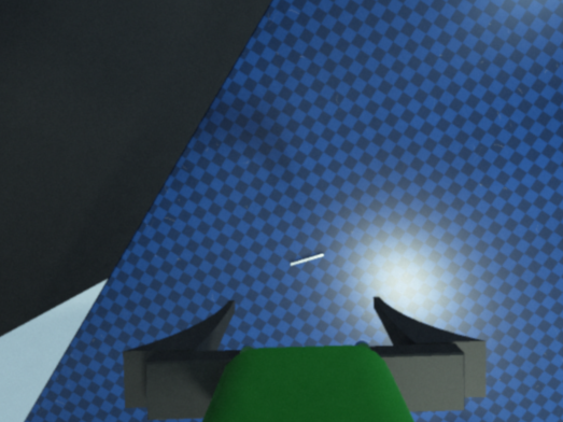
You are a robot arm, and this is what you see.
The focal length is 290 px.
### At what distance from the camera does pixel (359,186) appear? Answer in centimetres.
about 25.1 centimetres

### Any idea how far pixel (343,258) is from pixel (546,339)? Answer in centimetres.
about 19.8 centimetres

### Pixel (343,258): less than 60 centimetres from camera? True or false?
true

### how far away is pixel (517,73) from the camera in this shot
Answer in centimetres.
about 22.4 centimetres

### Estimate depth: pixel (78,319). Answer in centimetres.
about 138.1 centimetres

